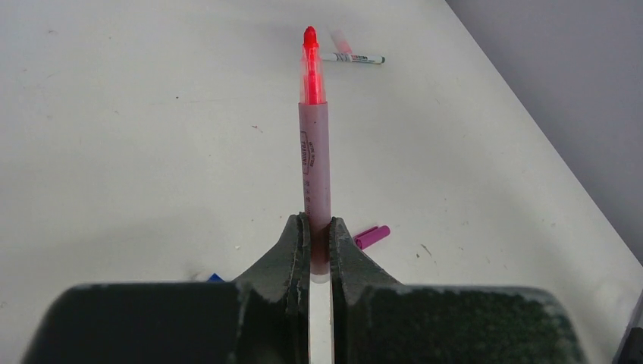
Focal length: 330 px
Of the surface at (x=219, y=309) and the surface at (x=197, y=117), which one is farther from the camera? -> The surface at (x=197, y=117)
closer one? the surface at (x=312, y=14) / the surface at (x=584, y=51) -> The surface at (x=312, y=14)
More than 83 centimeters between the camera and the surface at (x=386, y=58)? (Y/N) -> N
